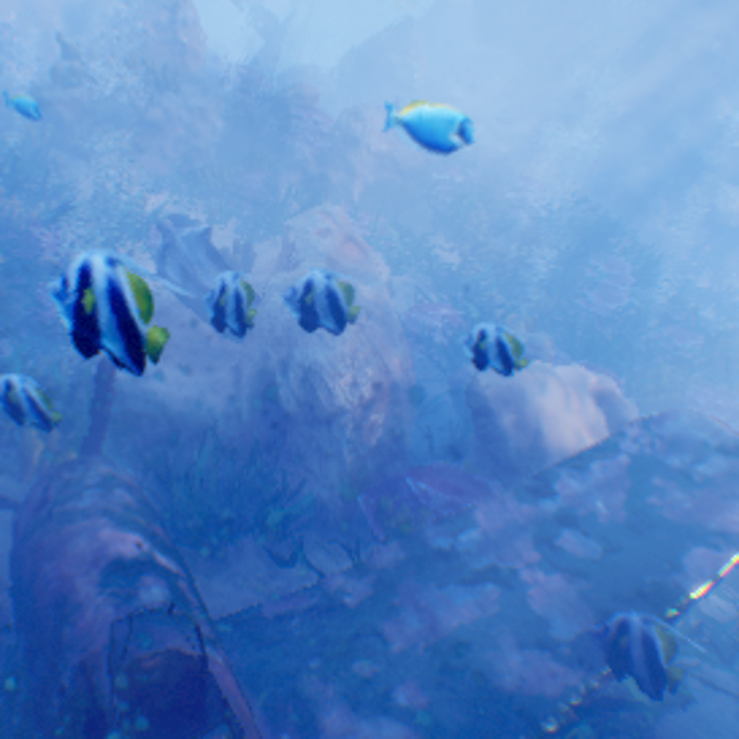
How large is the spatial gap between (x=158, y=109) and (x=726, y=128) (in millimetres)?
18182

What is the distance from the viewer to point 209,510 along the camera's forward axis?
33.4 feet

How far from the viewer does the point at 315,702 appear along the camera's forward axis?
7.36m

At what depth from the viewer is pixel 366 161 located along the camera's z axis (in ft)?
64.6

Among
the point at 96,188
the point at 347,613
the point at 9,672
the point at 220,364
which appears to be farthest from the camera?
the point at 96,188

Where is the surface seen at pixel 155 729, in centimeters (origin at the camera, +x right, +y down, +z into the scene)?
(-153, 249, 626)

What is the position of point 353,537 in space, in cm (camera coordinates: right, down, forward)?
(-24, 183, 999)

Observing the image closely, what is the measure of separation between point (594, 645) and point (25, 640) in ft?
15.3

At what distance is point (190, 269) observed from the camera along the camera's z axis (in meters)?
12.5

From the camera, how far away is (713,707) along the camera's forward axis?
9.77 meters

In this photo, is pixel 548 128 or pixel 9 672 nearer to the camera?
pixel 9 672

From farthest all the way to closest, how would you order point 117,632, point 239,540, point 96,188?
point 96,188 > point 239,540 > point 117,632

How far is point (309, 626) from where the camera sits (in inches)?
318

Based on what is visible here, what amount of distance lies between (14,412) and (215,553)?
3.70 meters

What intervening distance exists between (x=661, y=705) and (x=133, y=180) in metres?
13.9

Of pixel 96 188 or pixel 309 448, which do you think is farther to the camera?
pixel 96 188

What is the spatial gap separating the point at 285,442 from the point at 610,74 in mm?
23137

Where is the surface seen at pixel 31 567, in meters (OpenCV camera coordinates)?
(-2.91, 1.66, 7.35)

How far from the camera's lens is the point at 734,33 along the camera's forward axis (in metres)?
27.2

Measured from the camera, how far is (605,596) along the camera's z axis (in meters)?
8.14

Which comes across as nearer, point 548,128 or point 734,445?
point 734,445

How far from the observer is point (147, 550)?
708 cm

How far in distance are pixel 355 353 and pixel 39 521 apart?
479cm
